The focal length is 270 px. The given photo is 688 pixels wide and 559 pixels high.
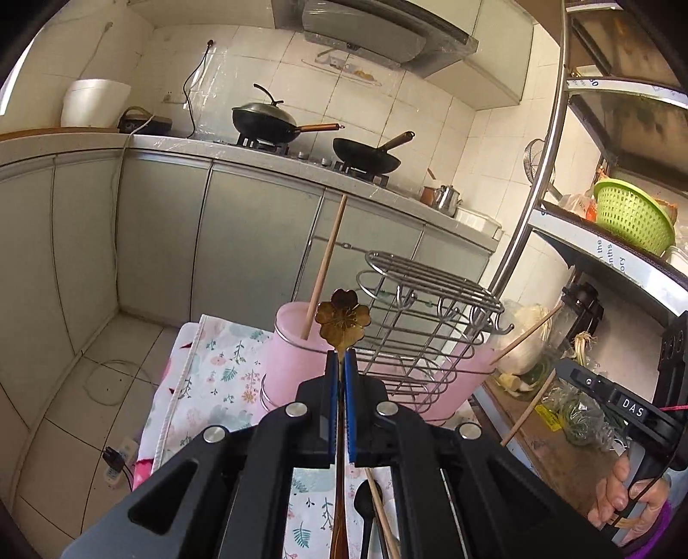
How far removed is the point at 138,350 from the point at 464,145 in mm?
1994

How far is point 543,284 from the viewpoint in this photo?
2.489ft

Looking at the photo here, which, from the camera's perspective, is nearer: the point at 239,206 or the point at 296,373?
the point at 296,373

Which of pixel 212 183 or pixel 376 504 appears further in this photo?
pixel 212 183

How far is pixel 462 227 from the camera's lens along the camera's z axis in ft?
3.124

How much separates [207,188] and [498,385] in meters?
0.995

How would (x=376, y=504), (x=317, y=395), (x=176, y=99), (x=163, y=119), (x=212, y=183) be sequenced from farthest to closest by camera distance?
(x=176, y=99) → (x=163, y=119) → (x=212, y=183) → (x=376, y=504) → (x=317, y=395)

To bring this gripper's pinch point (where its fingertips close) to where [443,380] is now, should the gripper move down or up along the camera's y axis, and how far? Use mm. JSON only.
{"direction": "down", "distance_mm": 76}

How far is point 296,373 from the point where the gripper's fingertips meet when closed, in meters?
0.119

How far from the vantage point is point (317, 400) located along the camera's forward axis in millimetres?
88

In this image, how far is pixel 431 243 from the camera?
0.972 metres

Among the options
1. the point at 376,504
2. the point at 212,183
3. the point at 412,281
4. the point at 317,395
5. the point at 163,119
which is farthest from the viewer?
the point at 163,119

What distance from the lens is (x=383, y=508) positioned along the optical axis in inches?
8.64

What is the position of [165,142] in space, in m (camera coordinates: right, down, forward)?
(-0.589, -0.497, 0.634)

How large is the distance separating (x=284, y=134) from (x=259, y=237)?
45.2cm

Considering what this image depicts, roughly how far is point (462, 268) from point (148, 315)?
4.494 ft

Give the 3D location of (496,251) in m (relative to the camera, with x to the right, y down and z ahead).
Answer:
(0.684, -0.179, 1.021)

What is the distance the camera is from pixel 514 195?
94.1 centimetres

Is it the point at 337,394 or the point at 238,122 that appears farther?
the point at 238,122

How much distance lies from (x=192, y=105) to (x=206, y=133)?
20.3 cm

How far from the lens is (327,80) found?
1067 millimetres

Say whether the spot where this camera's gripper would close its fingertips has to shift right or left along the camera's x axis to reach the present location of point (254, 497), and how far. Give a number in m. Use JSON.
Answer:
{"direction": "left", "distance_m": 0.020}

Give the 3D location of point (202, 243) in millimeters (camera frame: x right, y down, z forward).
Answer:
(-490, -170, 830)

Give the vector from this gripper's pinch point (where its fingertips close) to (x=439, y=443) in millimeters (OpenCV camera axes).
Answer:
(30, 12, -62)

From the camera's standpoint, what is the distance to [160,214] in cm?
74.8

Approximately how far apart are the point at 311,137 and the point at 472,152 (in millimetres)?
920

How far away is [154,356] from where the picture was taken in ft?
2.680
